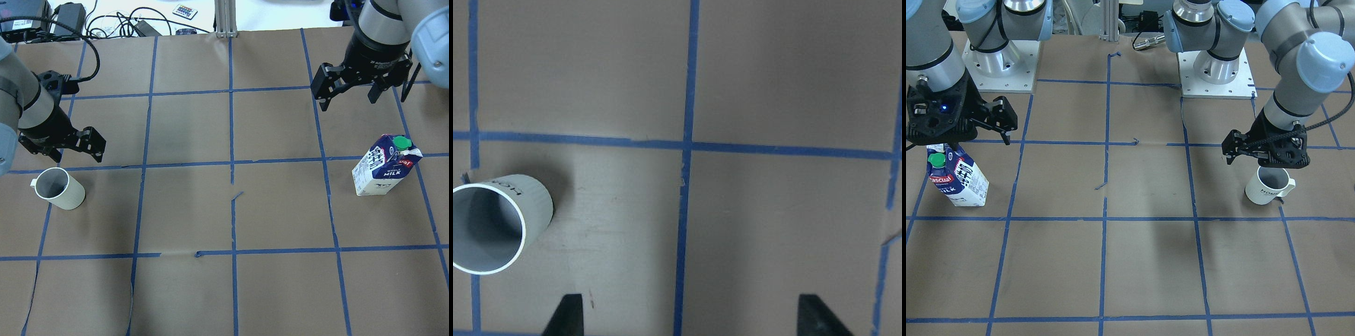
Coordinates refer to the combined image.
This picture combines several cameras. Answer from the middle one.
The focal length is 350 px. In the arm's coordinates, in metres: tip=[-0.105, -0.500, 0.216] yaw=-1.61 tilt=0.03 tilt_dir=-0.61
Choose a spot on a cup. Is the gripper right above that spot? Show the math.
Cup: at (488, 224)
Spot straight below the gripper: (669, 207)
Offset right in the image ≈ -0.204 m
Offset up in the image ≈ -0.012 m
Image right, in the arm's axes = (cos(yaw), sin(yaw)) = (cos(-1.61), sin(-1.61)) = (-0.039, -0.999)
Image up, in the arm's axes = (-sin(yaw), cos(yaw)) = (0.999, -0.039)
Move = offset right · image right + offset up · image up = -0.204 · (-0.039, -0.999) + (-0.012) · (0.999, -0.039) = (-0.004, 0.204) m
New position = tip + move = (-0.105, -0.500) + (-0.004, 0.204) = (-0.109, -0.296) m
Distance to move = √((-0.004)² + 0.204²) = 0.204 m
Lined up (within 0.02 m)? 0.204 ≥ 0.02, so no
